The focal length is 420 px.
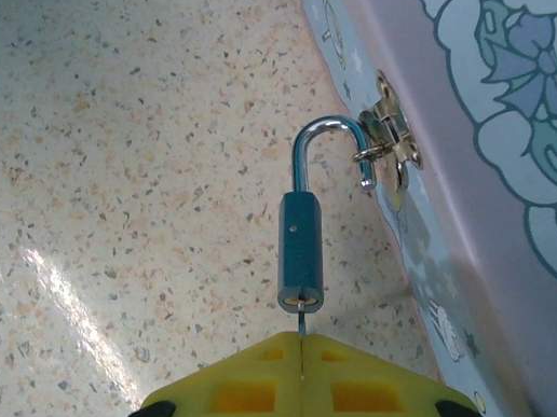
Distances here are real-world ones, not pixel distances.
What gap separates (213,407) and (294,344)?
0.021 meters

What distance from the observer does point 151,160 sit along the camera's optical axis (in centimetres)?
15.7

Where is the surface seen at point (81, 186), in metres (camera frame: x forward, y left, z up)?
(0.158, 0.072, 0.008)

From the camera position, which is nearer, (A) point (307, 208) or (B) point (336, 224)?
(A) point (307, 208)

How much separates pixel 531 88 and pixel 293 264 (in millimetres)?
59

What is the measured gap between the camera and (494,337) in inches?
2.84

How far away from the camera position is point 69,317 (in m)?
0.150

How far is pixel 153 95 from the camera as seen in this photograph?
0.162 m

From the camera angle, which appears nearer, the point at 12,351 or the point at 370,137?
the point at 370,137

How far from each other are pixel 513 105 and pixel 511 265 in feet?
0.095

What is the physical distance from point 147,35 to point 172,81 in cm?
2.3

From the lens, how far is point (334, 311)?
0.143m

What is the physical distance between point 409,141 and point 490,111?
1.5 cm

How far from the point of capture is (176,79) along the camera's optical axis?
0.162 meters

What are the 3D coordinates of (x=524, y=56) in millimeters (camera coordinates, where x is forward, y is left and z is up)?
(75, -45, 28)

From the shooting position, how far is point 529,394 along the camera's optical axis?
66mm

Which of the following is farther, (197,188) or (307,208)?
(197,188)

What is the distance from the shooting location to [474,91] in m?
0.075

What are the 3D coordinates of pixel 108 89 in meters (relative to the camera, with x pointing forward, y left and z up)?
(0.163, 0.065, 0.046)

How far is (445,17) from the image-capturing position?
78mm

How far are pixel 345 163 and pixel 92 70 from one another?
105 millimetres
